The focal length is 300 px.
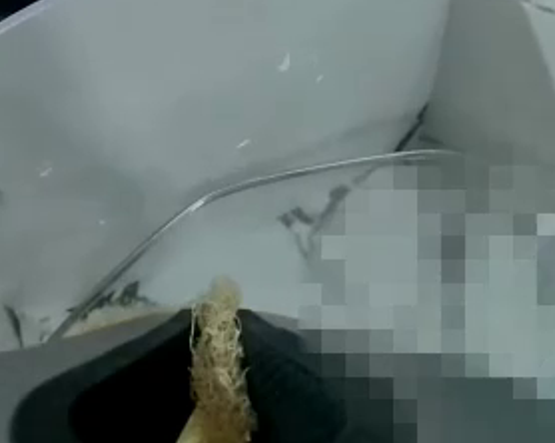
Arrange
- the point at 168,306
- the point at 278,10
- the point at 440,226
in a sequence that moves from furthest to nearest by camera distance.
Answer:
the point at 440,226, the point at 168,306, the point at 278,10

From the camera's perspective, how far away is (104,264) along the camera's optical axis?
0.16 metres

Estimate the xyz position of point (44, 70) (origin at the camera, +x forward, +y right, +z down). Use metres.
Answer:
(0.069, -0.073, -0.046)

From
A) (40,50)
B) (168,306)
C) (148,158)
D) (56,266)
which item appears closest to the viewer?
(40,50)

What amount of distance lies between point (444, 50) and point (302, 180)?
0.12 meters

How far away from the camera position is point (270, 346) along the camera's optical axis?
92mm

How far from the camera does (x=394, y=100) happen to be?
0.18 m

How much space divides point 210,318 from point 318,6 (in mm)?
128

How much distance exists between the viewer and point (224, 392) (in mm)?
104

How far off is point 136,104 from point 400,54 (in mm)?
141

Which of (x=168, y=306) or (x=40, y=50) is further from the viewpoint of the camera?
(x=168, y=306)

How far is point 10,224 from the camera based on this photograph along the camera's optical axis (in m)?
0.10

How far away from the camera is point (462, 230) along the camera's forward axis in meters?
0.19

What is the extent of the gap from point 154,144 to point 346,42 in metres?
0.10

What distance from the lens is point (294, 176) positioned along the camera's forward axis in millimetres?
186

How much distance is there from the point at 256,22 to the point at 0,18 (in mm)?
513

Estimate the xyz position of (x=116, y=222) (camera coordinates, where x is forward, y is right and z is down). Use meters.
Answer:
(0.138, -0.079, 0.003)

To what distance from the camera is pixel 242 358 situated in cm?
10.5

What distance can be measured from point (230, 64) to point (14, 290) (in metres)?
0.17

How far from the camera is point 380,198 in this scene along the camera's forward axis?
0.21 meters

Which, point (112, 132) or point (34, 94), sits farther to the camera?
point (112, 132)

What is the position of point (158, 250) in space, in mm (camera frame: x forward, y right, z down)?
(174, -70, 19)

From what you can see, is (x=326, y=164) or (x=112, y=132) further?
(x=326, y=164)
